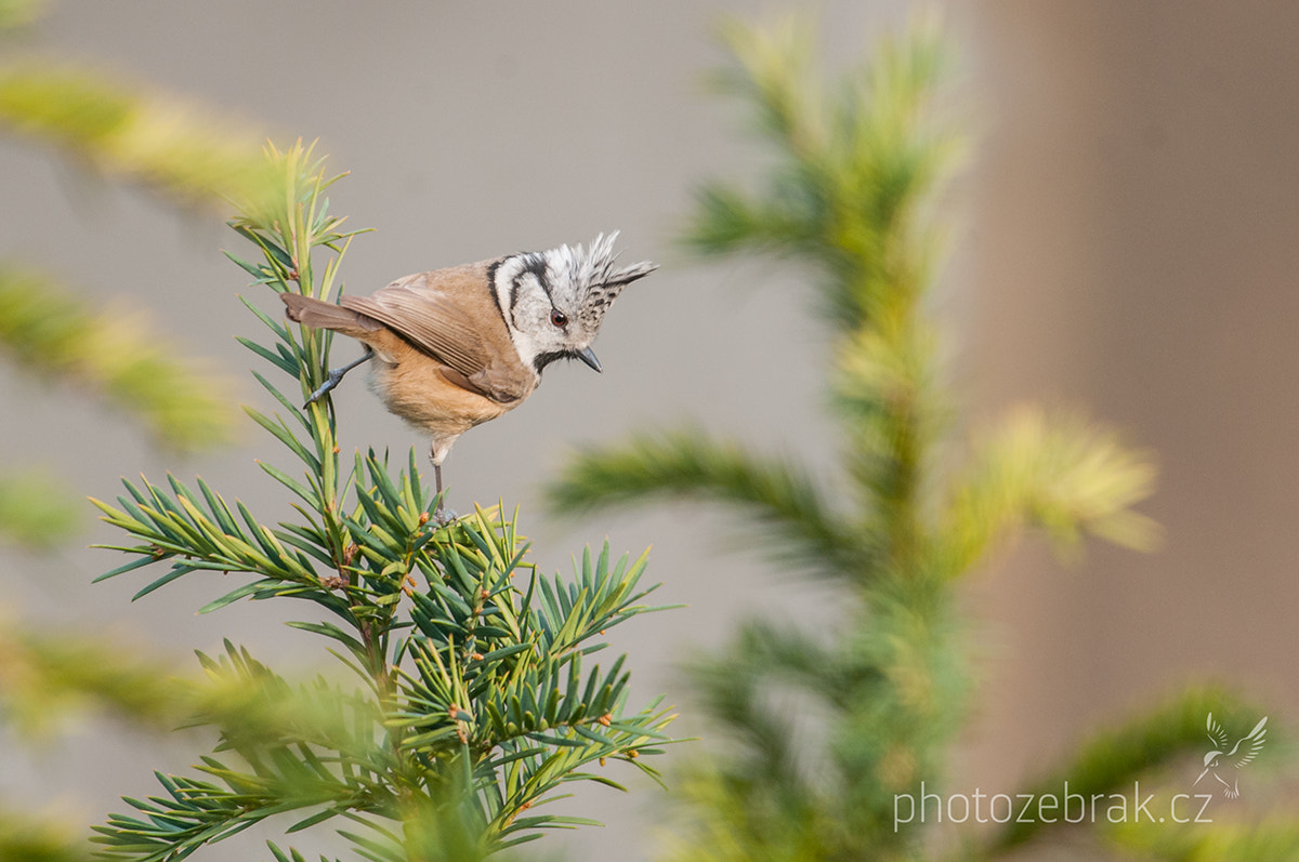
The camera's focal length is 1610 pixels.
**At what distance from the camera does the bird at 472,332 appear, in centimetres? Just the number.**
48.3

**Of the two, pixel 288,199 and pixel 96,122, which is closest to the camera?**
pixel 288,199

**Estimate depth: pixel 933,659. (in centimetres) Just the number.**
48.4

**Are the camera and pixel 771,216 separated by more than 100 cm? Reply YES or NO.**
NO

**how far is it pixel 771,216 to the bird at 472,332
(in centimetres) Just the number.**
11.0

